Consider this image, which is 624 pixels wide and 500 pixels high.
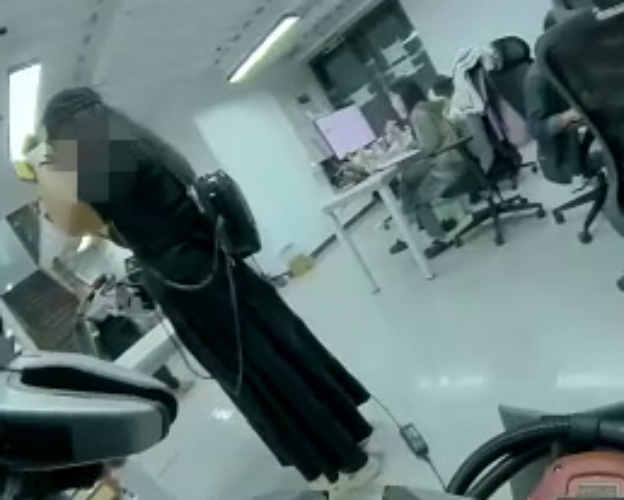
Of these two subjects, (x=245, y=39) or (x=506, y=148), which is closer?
(x=506, y=148)

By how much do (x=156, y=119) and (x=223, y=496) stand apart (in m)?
4.255

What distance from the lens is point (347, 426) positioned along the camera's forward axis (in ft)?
3.881

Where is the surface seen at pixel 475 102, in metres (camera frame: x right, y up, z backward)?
(0.995, 0.955, -2.128)

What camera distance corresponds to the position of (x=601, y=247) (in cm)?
155.5

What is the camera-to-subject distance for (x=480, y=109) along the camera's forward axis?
2.114 meters

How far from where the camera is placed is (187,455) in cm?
208.3

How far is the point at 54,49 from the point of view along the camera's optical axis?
2.508m

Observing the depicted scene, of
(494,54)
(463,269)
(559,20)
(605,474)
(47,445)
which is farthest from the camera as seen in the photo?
(463,269)

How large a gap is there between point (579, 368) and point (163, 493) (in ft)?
6.886

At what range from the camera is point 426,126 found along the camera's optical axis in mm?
2405

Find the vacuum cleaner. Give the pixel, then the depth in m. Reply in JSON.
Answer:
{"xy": [620, 491], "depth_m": 0.321}

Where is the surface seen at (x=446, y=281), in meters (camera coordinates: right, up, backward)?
(0.857, -0.188, -2.237)

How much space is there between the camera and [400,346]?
6.084 ft

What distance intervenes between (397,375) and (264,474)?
2.613ft

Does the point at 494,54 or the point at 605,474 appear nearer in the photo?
the point at 605,474

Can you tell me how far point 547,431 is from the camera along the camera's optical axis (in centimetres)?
47.6

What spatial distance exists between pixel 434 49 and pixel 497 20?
3.241 ft
